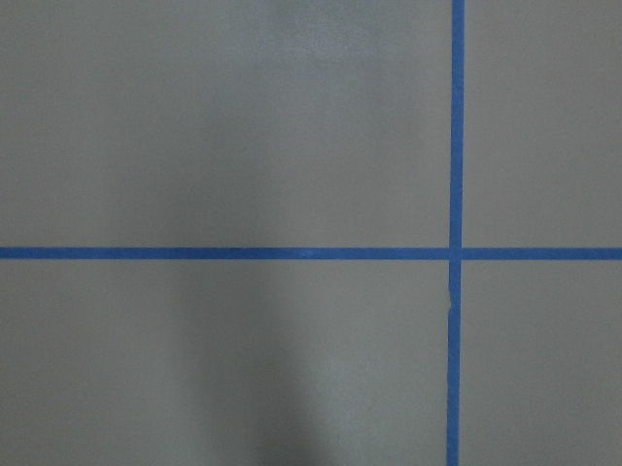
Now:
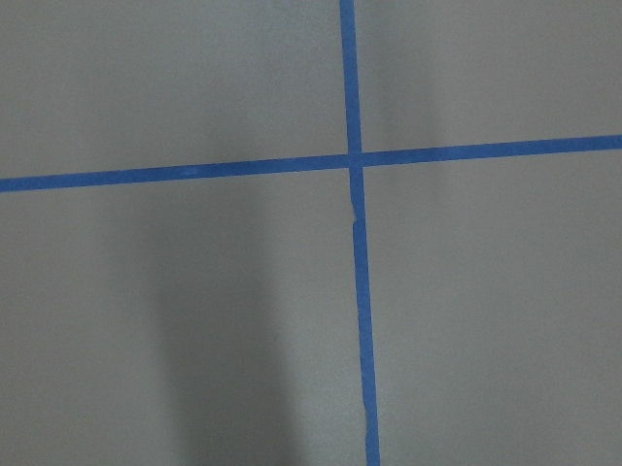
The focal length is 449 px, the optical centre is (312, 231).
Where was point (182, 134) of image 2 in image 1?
[302, 219]
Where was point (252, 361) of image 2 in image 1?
[348, 426]
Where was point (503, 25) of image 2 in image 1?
[592, 146]
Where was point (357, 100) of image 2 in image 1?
[460, 201]
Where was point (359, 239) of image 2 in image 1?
[453, 323]
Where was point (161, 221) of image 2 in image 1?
[277, 295]
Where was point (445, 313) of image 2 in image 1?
[525, 394]
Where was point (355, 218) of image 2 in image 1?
[451, 304]
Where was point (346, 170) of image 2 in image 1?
[446, 261]
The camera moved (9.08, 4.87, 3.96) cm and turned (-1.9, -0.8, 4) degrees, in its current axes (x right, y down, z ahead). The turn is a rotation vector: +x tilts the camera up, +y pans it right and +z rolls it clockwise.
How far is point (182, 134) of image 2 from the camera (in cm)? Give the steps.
Match in image 1: (302, 219)
Lens distortion: small
Corrected for the turn = (302, 219) rotated by (1.9, 0.8, -4) degrees = (307, 205)
Parallax in x = 307 − 182 = 125 px
Pixels from centre = 307 − 312 = -5 px
Depth = (focal length × move right − pixels from centre × move ahead) ÷ parallax = (449 × 9.08 − (-5) × 3.96) ÷ 125 = (4076.92 − (-19.8)) ÷ 125 = 4096.72 ÷ 125 = 32.8 cm
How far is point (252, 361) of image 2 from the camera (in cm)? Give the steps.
Match in image 1: (348, 426)
Lens distortion: small
Corrected for the turn = (348, 426) rotated by (1.9, 0.8, -4) degrees = (367, 406)
Parallax in x = 367 − 252 = 115 px
Pixels from centre = 367 − 312 = 55 px
Depth = (focal length × move right − pixels from centre × move ahead) ÷ parallax = (449 × 9.08 − 55 × 3.96) ÷ 115 = (4076.92 − 217.8) ÷ 115 = 3859.12 ÷ 115 = 33.6 cm
